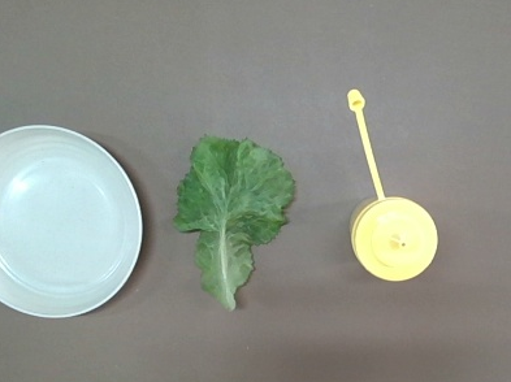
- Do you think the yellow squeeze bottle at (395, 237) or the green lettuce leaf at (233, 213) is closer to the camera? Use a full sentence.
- When the yellow squeeze bottle at (395, 237) and the green lettuce leaf at (233, 213) are compared by distance to the camera, the closer is the yellow squeeze bottle.
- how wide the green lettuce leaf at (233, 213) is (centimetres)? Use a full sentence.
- The width of the green lettuce leaf at (233, 213) is 11.2 centimetres.
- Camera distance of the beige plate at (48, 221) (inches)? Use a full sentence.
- The distance between the lens and the beige plate at (48, 221) is 21.0 inches.
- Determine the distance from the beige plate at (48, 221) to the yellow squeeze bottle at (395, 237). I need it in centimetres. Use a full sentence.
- As the crow flies, the beige plate at (48, 221) to the yellow squeeze bottle at (395, 237) is 38.6 centimetres.
